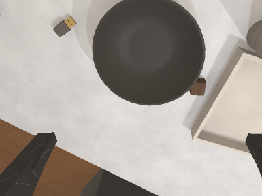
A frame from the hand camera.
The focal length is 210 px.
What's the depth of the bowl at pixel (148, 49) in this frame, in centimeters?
The depth is 31.8 centimeters.
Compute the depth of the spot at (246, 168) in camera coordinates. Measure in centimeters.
42.1 centimeters.
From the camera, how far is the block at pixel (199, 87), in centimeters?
Somewhere near 32.3 centimeters.
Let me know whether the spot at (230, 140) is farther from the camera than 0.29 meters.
Yes.
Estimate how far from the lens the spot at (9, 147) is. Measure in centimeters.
It's 181.8 centimeters away.
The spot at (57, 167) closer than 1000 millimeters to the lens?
No.
